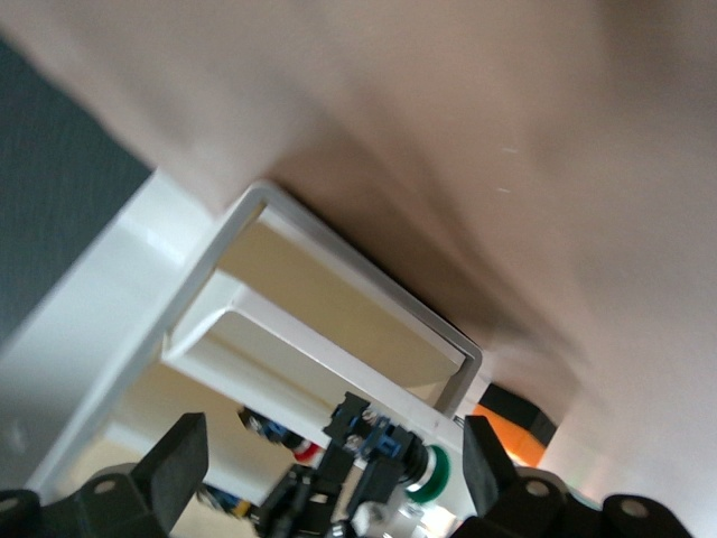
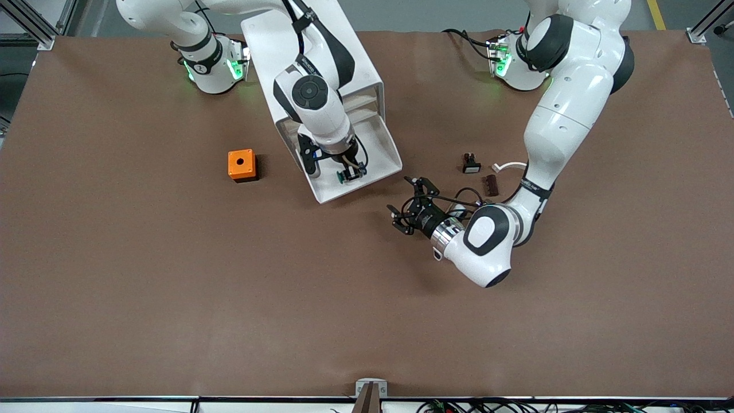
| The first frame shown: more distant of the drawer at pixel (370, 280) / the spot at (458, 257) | drawer at pixel (370, 280) |
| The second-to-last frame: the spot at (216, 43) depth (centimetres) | 21.8 |
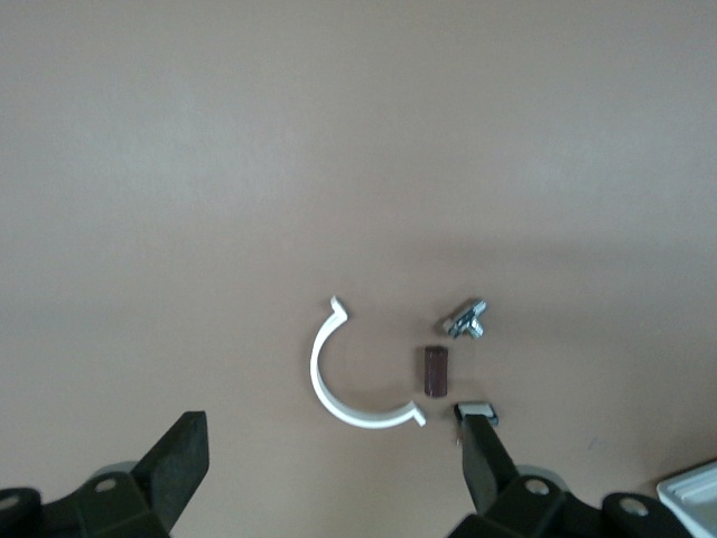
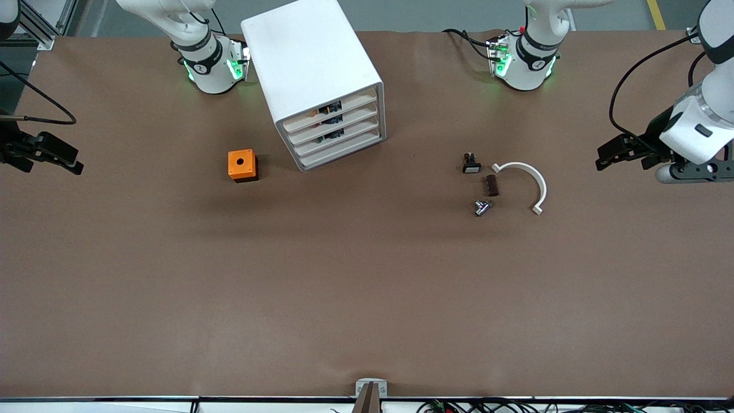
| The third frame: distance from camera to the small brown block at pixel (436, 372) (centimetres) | 55.0 |
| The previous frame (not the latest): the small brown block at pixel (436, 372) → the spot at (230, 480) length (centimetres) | 31.7 |
